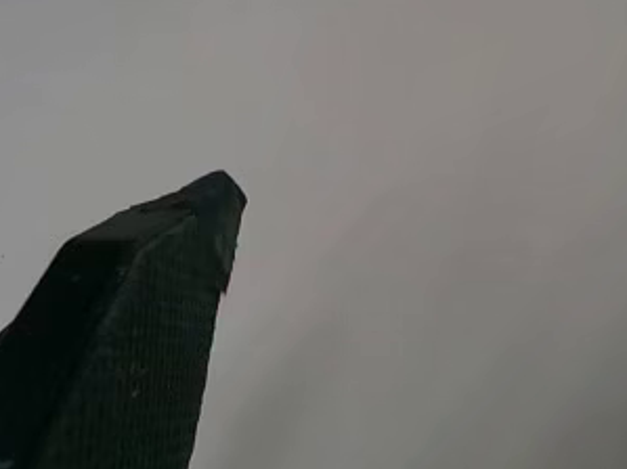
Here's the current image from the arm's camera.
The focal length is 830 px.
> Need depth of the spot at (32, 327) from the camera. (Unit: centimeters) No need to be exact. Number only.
7
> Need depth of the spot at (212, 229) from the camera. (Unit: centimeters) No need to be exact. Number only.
10
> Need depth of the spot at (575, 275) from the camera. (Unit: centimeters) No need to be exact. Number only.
15
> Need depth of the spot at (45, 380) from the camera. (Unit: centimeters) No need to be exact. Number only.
7
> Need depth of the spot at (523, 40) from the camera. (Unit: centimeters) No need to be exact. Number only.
20
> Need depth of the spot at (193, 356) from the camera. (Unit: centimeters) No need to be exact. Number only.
9
